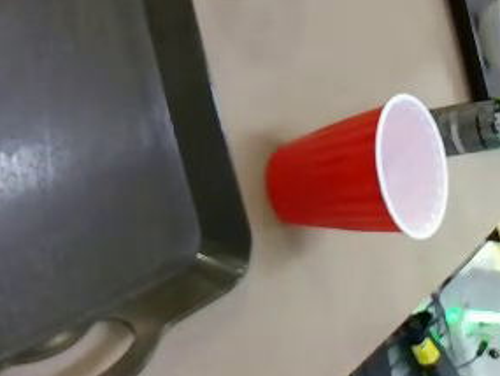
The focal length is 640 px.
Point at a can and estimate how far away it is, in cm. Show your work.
Position in the image: (479, 125)
Edge pixels: (476, 102), (486, 150)
Size in the image = √((486 − 476)² + (150 − 102)²) = 49 px
Physical size ≈ 4.7 cm
Depth = focal length × physical size / size in the image = 640 × 4.7 / 49 = 61.4 cm
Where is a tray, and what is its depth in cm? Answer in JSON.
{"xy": [4, 176], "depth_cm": 28.5}
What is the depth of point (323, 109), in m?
0.531
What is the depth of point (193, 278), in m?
0.371
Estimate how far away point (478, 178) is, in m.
0.796
